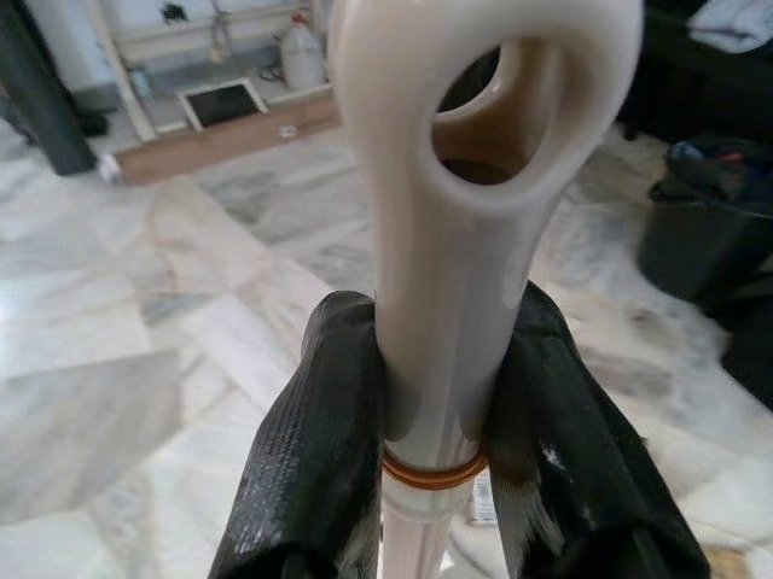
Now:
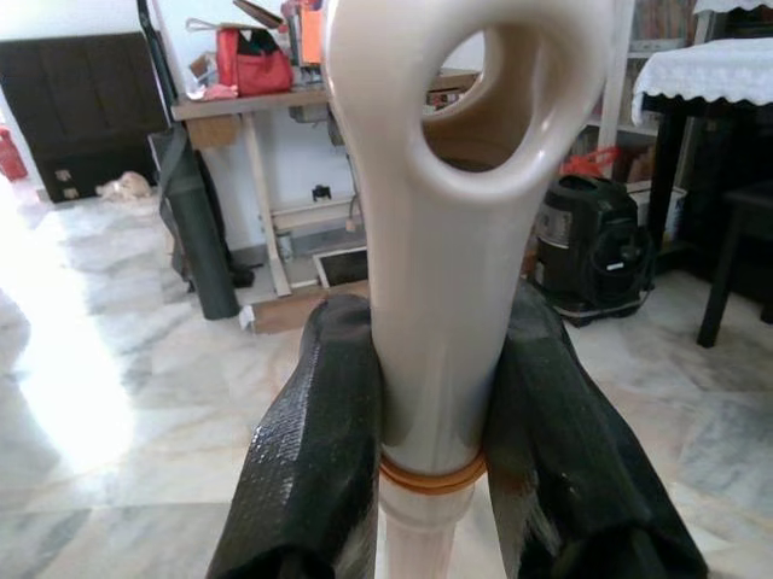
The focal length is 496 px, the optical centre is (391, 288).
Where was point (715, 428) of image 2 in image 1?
[581, 235]
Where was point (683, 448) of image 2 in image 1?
[555, 253]
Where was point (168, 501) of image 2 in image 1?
[59, 365]
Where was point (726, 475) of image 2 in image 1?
[587, 272]
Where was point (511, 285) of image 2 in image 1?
on the gripper
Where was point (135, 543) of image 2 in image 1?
[32, 409]
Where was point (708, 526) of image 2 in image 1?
[572, 314]
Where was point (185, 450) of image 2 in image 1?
[67, 315]
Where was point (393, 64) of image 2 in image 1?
moved
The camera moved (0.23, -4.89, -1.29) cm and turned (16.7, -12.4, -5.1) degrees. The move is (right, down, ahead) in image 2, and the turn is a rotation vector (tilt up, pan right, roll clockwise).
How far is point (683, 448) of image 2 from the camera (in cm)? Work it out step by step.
Same point in image 1: (555, 253)
Lens distortion: small
Without the rotation = (555, 253) rotated by (-16.7, 12.4, 5.1) degrees = (689, 426)
Shift in y = 426 - 448 = -22 px
Pixels from centre = 426 - 288 = 138 px
Depth = (focal length · move down - pixels from centre · move ahead) / shift = (496 · (-4.89) - 138 · (-1.29)) / (-22) = (-2425.44 - (-178.02)) / (-22) = -2247.42 / (-22) = 102.2 cm
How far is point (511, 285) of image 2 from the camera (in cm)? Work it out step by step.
Same point in image 1: it moves with the camera, so can't triangulate
Depth ≈ 6.8 cm
